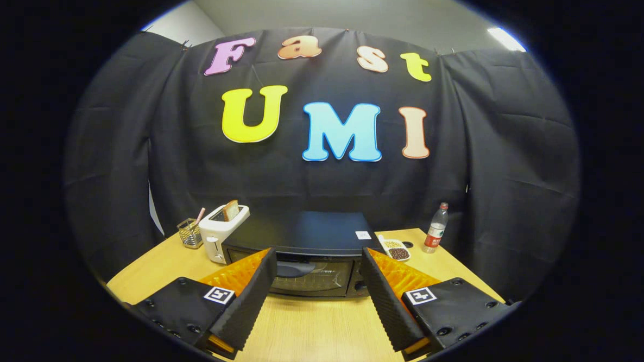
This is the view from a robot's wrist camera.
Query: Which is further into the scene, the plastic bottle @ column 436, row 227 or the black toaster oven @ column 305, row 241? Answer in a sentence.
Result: The more distant is the plastic bottle.
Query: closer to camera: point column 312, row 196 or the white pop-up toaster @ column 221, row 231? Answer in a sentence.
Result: The white pop-up toaster @ column 221, row 231 is closer.
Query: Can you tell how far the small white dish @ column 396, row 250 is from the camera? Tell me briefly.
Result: 48.1cm.
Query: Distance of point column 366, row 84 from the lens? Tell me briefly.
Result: Close to 75.9cm.
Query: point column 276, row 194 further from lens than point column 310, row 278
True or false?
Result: true
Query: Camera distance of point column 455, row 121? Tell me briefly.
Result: About 74.9cm.
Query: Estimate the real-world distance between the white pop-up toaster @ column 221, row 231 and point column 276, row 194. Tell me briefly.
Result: approx 41.5cm
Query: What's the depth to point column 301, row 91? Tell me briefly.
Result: About 74.8cm.
